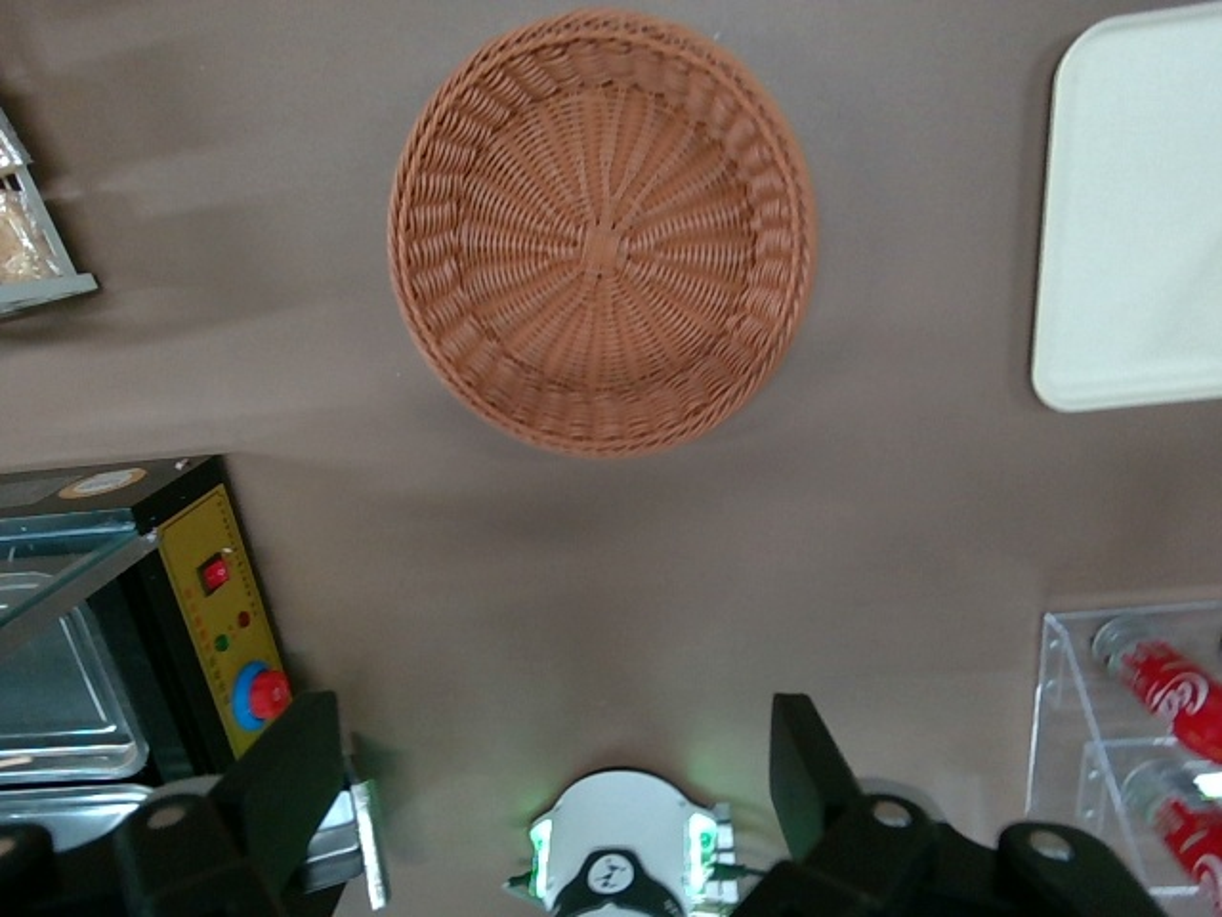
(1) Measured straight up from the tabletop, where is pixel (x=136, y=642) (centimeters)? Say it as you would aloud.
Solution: Fourteen centimetres
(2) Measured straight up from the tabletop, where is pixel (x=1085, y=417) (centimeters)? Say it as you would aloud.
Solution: Zero centimetres
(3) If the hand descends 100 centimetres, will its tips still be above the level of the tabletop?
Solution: No
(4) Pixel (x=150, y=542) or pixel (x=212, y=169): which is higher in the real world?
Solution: Pixel (x=150, y=542)
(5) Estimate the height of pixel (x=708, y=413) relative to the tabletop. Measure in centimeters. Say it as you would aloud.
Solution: Five centimetres
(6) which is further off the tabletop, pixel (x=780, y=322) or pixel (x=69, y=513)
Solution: Pixel (x=69, y=513)
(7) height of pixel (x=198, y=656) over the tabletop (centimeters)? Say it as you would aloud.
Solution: Eleven centimetres
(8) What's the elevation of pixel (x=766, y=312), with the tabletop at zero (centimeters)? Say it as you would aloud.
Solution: Four centimetres
